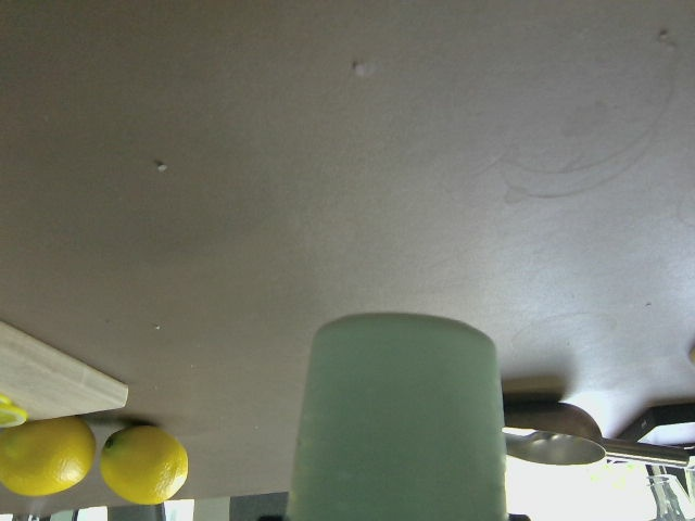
Q: Estimate, in the real 3D scene, the distance from pixel (384, 495) to pixel (478, 77). Answer in centimeters. Tell me briefly.
A: 12.7 cm
Q: Quick one: depth of pixel (478, 77)? Answer in centimeters. Tell me briefly.
A: Looks like 16.2 cm.
Q: I'm wondering how far pixel (316, 389) is from pixel (472, 211). Answer in centimeters. Tell me briefly.
A: About 12.4 cm, straight-line.
Q: Is pixel (472, 211) farther from the camera than pixel (443, 30), or is it the other way around? Answer in a sentence.
A: It would be pixel (472, 211).
Q: What's the length of the vector from pixel (118, 357) to pixel (30, 76)? Answer in centimeters. Tell me briefly.
A: 23.2 cm or so.
Q: Which lies at the greater depth: pixel (30, 76) or pixel (118, 357)? Answer in a sentence.
A: Pixel (118, 357) is farther.
